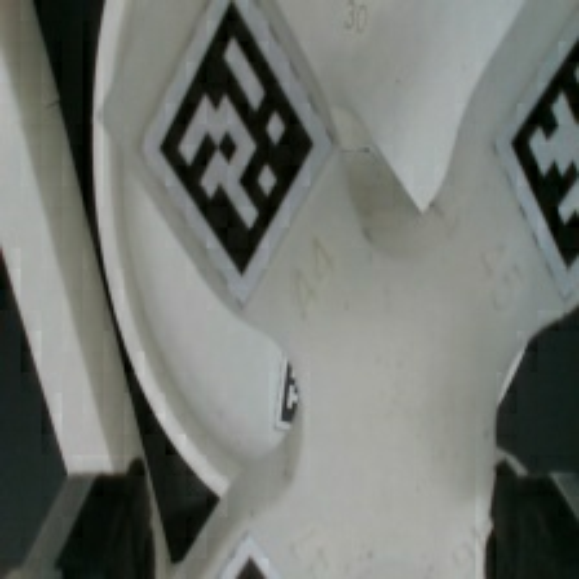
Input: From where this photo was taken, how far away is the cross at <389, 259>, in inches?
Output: Depth: 3.3 inches.
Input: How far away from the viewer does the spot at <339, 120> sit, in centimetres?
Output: It's roughly 18.3 centimetres from the lens.
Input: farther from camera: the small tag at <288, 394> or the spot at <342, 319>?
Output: That would be the small tag at <288, 394>.
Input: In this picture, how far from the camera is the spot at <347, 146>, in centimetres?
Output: Maybe 18.6 centimetres.
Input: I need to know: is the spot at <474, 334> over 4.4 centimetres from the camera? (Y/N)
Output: Y.
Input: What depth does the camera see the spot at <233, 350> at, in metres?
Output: The spot at <233, 350> sits about 0.206 metres away.
